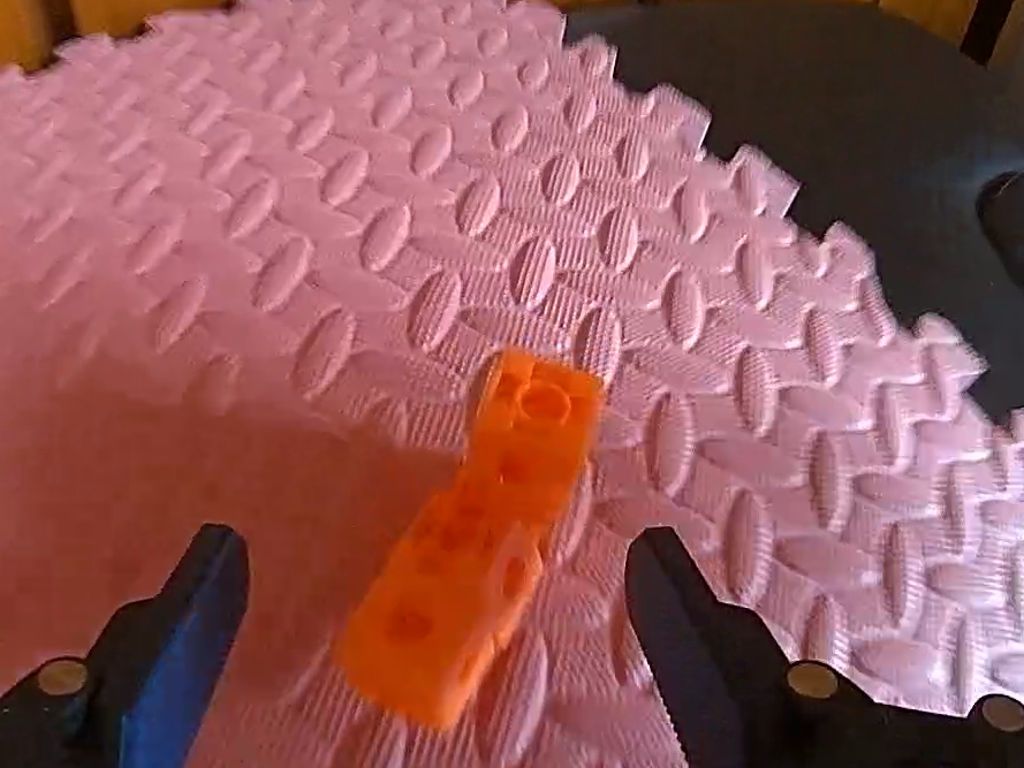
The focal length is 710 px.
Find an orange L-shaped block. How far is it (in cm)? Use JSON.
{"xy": [480, 540], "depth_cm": 11.7}
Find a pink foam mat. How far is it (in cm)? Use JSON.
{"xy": [2, 373], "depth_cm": 16.7}
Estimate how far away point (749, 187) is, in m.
0.229
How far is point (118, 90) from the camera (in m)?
0.255
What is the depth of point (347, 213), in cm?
20.9
